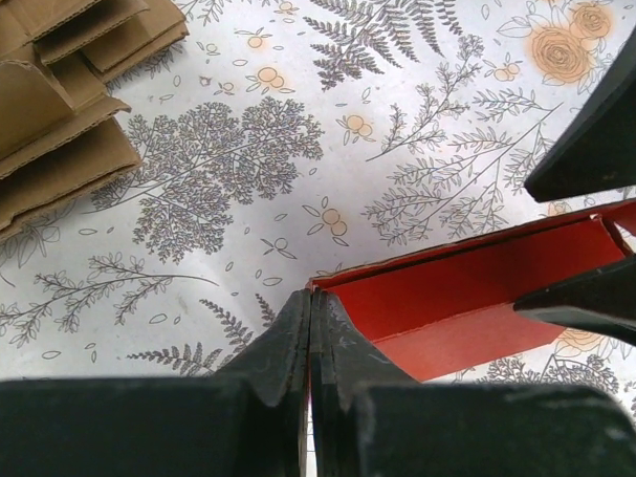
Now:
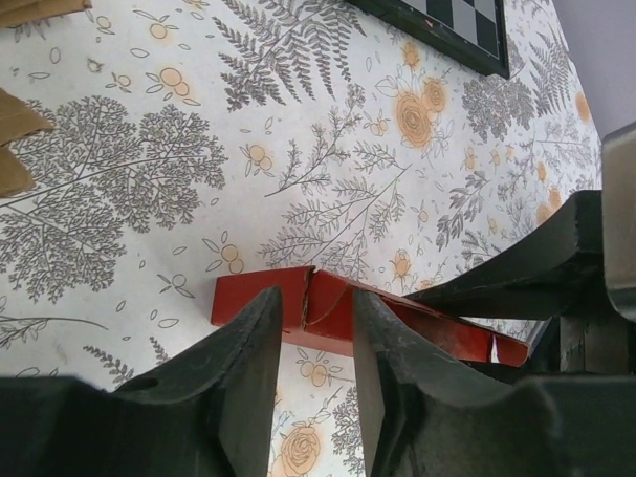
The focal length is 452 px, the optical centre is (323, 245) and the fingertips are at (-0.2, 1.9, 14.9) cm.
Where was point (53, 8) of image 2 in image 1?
[162, 42]
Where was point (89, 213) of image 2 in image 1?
[203, 192]
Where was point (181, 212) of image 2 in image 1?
[281, 184]
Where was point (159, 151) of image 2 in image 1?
[259, 135]
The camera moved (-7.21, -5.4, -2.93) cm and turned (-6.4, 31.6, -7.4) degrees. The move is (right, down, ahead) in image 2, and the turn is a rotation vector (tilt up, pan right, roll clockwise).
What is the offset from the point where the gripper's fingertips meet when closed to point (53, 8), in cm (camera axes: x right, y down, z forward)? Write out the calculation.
Match in image 1: (162, 42)
Lens distortion: small
With the camera's turn undone = (162, 42) rotated by (6.4, -31.6, 7.4) degrees = (-216, -200)
Disparity in x = -216 − 53 = -269 px
Pixels from centre = -216 − 323 = -539 px
Depth = (focal length × move right − pixels from centre × move ahead) ÷ disparity = (452 × (-7.21) − (-539) × (-2.93)) ÷ (-269) = (-3258.92 − 1579.27) ÷ (-269) = -4838.19 ÷ (-269) = 18.0 cm
Right of the camera ≈ -10.9 cm
Down from the camera ≈ -9.5 cm
Offset = (right, down, depth) − fingertips = (-10.9, -9.5, 18.0) − (-0.2, 1.9, 14.9) = (-10.7, -11.4, 3.1) cm
Between the fingers? no
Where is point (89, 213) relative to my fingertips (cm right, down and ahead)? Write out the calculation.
Match in image 1: (203, 192)
Lens distortion: small
With the camera's turn undone = (203, 192) rotated by (6.4, -31.6, 7.4) degrees = (-144, 63)
Disparity in x = -144 − 89 = -233 px
Pixels from centre = -144 − 323 = -467 px
Depth = (focal length × move right − pixels from centre × move ahead) ÷ disparity = (452 × (-7.21) − (-467) × (-2.93)) ÷ (-233) = (-3258.92 − 1368.31) ÷ (-233) = -4627.23 ÷ (-233) = 19.9 cm
Right of the camera = (x − centre x) × depth ÷ focal length = (89 − 323) × 19.9 ÷ 452 = -10.3 cm
Down from the camera = (y − centre y) × depth ÷ focal length = (213 − 245) × 19.9 ÷ 452 = -1.4 cm
Offset = (right, down, depth) − fingertips = (-10.3, -1.4, 19.9) − (-0.2, 1.9, 14.9) = (-10.1, -3.3, 5.0) cm
Between the fingers? no
